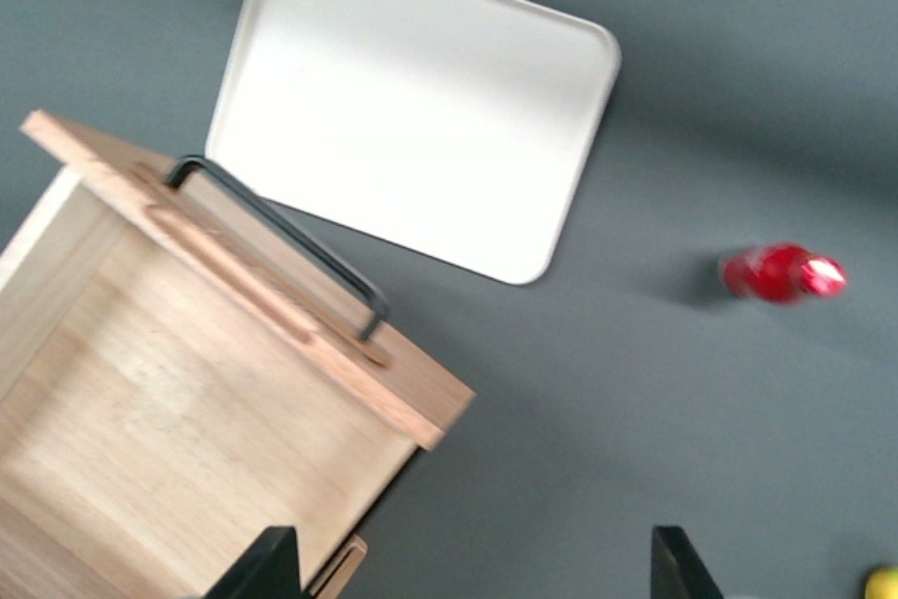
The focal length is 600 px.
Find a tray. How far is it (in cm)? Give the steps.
Position in the image: (413, 105)
Edge pixels: (232, 47), (583, 164)
Apparent size = √((583 − 232)² + (164 − 47)²) = 370 px
Physical size ≈ 39.0 cm
Depth = focal length × physical size / apparent size = 600 × 39.0 / 370 = 63.2 cm
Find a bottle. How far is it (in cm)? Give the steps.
Position in the image: (781, 275)
Edge pixels: (783, 244), (783, 303)
Apparent size = 303 − 244 = 59 px
Physical size ≈ 4.7 cm
Depth = focal length × physical size / apparent size = 600 × 4.7 / 59 = 47.8 cm
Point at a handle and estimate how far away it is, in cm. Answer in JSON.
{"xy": [334, 267], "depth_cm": 37.3}
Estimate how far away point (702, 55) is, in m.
0.597
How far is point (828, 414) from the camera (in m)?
0.622
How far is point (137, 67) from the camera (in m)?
0.642
